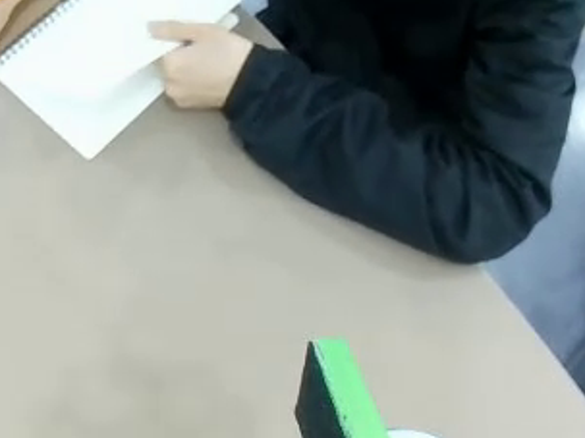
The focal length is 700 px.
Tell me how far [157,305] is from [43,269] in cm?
10.2

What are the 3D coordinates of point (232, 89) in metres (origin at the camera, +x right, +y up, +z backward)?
(-0.050, 0.111, -0.594)

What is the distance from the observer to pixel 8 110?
60.5cm

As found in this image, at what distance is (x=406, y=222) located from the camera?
588 millimetres

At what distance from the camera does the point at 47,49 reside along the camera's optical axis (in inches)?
24.78

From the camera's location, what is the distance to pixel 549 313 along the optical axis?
1622 mm

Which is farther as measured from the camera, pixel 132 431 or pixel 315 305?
pixel 315 305

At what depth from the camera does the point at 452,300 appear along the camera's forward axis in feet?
2.04

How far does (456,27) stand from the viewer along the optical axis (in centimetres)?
63.3

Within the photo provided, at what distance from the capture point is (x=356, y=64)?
0.76 metres

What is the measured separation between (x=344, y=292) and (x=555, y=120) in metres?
0.23

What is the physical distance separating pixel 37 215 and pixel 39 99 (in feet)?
0.37

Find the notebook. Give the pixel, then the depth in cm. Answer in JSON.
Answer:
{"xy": [107, 45], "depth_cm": 64.1}

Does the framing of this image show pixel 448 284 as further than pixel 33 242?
Yes

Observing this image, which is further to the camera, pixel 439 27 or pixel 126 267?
pixel 439 27

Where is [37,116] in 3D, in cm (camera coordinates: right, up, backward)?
(-23.1, 9.4, -60.8)

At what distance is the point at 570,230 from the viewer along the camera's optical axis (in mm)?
1706

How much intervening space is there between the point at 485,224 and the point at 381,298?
0.11m
